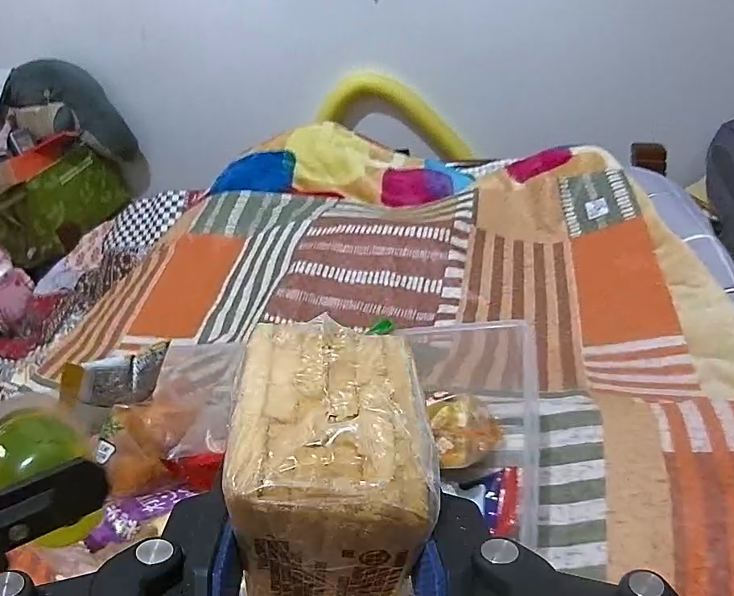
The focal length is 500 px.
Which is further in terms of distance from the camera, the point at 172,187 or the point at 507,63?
the point at 172,187

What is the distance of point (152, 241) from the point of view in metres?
1.005

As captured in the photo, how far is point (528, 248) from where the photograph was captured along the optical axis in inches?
22.01

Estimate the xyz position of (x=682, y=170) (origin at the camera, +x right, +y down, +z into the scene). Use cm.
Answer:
(103.1, -43.1, 134.4)

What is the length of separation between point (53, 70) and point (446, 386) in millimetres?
1820

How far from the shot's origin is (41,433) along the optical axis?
0.149m

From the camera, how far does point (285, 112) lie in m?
1.512

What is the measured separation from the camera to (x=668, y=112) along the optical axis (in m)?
1.250

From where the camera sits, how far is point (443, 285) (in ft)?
1.716

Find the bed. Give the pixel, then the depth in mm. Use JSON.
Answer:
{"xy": [617, 280], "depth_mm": 466}

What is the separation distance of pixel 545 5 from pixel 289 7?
2.427 feet

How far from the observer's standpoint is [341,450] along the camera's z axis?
0.083 metres

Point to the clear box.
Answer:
(521, 384)

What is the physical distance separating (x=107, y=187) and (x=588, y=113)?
165.1cm

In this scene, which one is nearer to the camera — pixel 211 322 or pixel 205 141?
pixel 211 322

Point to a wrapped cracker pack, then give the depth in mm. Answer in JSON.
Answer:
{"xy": [327, 441], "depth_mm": 84}

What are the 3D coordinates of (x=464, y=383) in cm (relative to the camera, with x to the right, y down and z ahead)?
(4.9, 4.2, 24.3)

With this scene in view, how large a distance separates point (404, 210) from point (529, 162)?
185 mm

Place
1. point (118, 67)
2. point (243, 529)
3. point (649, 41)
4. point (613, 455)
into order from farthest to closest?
point (118, 67) → point (649, 41) → point (613, 455) → point (243, 529)

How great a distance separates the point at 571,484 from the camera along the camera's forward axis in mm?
226
